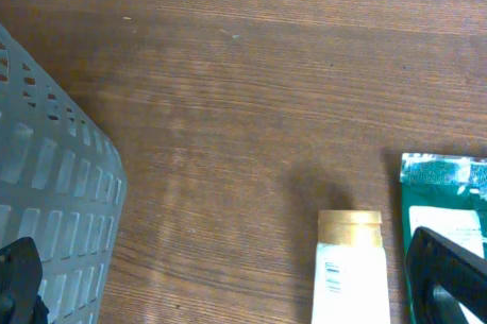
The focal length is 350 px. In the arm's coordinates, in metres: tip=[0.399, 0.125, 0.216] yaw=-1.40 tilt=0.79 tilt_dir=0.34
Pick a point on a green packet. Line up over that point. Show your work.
Green packet: at (481, 200)
Spot straight below the gripper: (254, 250)
Gap right in the image ≈ 0.186 m
Gap up in the image ≈ 0.041 m
Image right, in the arm's axes = (cos(yaw), sin(yaw)) = (cos(-1.40), sin(-1.40)) = (0.170, -0.985)
Image up, in the arm's axes = (-sin(yaw), cos(yaw)) = (0.985, 0.170)
Move = gap right × image right + gap up × image up = 0.186 × (0.170, -0.985) + 0.041 × (0.985, 0.170) = (0.072, -0.176) m
New position = tip + move = (0.399, 0.125) + (0.072, -0.176) = (0.471, -0.051) m
Distance to move = √(0.072² + (-0.176)²) = 0.190 m
Lined up already (within 0.02 m)? 0.190 ≥ 0.02, so no
